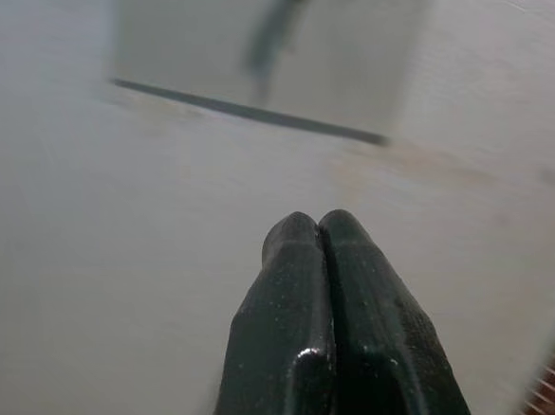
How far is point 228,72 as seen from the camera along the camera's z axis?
0.416 metres

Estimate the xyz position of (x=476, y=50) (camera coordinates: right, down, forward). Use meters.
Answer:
(0.200, -0.158, 0.384)

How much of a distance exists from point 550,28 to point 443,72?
10.4cm

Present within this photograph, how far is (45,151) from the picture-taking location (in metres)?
0.477

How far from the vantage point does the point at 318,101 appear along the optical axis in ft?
1.358

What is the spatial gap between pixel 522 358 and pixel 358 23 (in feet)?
1.508

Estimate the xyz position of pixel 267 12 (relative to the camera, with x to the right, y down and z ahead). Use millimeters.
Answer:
(-11, -197, 388)

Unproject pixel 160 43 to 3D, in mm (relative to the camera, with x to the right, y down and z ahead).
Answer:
(-126, -178, 415)

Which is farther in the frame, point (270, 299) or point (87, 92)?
point (87, 92)

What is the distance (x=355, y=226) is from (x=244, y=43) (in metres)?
0.365

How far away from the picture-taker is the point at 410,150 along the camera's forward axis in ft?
1.381

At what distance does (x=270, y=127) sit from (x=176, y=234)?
0.183 metres

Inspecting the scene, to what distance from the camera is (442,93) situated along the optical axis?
398 mm

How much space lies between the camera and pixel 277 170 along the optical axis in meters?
0.447

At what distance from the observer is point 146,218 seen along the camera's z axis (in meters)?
0.489

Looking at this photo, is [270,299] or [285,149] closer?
[270,299]

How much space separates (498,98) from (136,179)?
41.7 cm

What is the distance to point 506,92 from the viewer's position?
1.290 ft

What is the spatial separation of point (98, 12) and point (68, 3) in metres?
0.033

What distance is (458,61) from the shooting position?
0.388m

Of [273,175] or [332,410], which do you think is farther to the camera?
[273,175]
